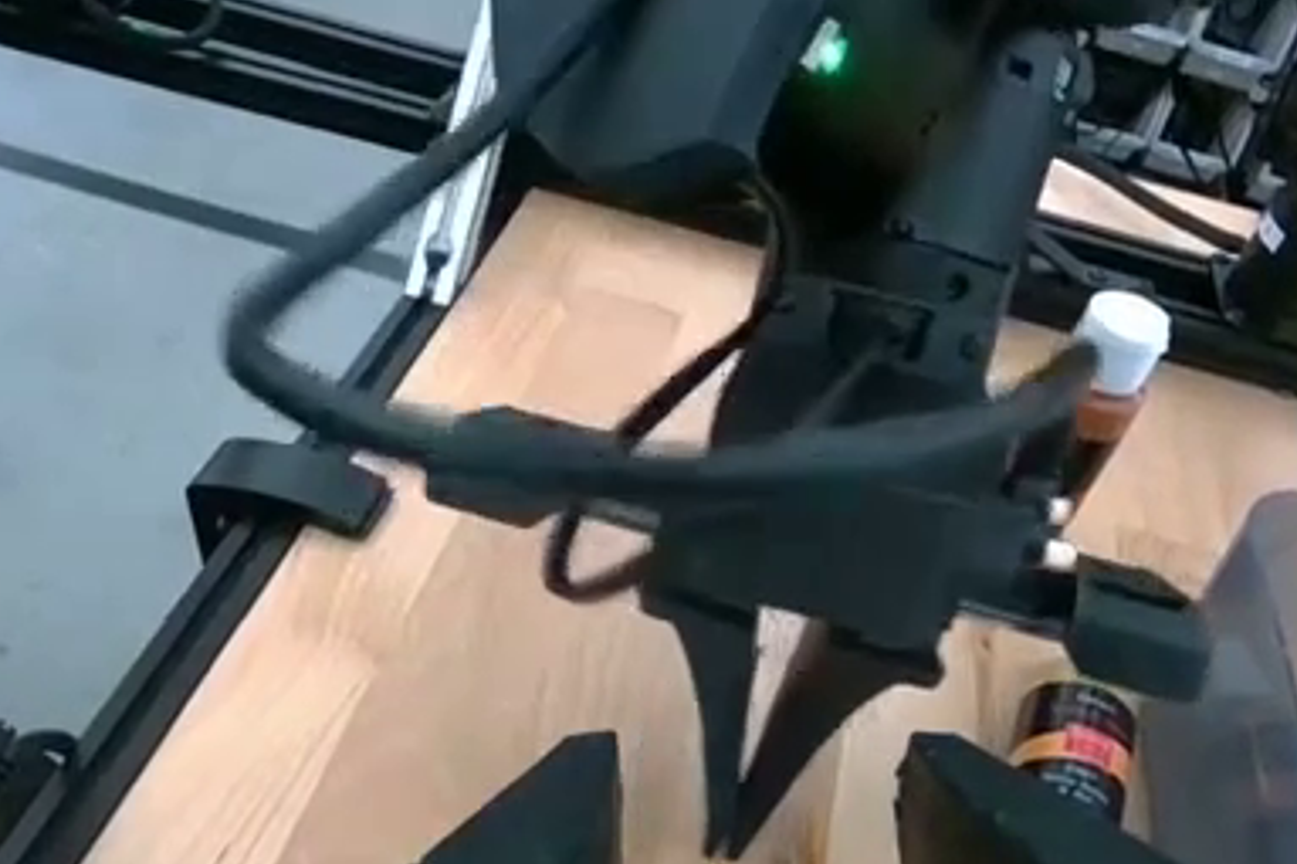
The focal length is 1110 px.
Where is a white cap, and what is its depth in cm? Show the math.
Position in the image: (1122, 323)
Endpoints: (1095, 391), (1142, 297)
Size in pixels = sqrt((1142 - 1095)^2 + (391 - 297)^2) = 105 px
Real size ≈ 3.2 cm
Distance from the camera = focal length * real size / size in pixels = 1110 * 3.2 / 105 = 33.8 cm
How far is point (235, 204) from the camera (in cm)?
199.3
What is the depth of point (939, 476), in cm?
19.6
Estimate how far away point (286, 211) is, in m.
2.00
